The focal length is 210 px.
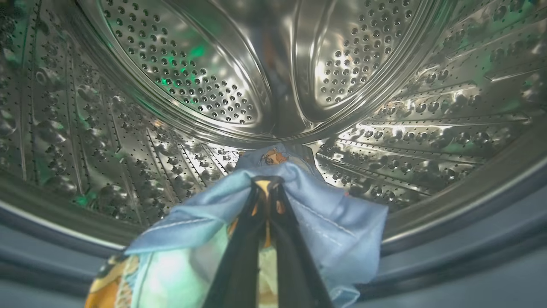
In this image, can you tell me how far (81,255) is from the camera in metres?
0.122

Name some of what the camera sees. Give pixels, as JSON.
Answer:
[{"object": "light blue garment", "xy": [324, 214]}]

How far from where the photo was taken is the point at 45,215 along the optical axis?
12.0 cm

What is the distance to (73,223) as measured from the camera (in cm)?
12.9

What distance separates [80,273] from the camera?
114 mm

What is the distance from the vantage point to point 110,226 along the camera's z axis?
143 millimetres

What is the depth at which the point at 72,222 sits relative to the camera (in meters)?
0.129

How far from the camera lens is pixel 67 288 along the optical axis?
0.105m
